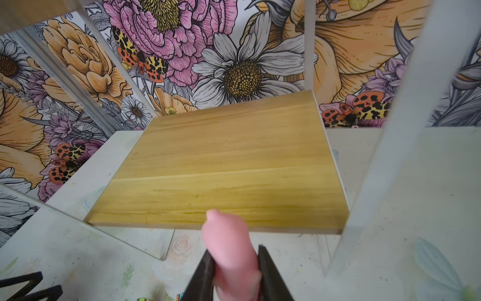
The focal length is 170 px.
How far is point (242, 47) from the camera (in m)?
0.37
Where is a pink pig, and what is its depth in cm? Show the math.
Position in the image: (236, 281)
Edge pixels: (214, 259), (255, 250)
Size in the image = sqrt((255 - 214)**2 + (259 - 250)**2) = 42 px
Real size ~ 2.0 cm
Distance = focal length * real size / size in the image = 170 * 2.0 / 42 = 8.1 cm
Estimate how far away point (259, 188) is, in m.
0.17
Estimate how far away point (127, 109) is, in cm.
64.7
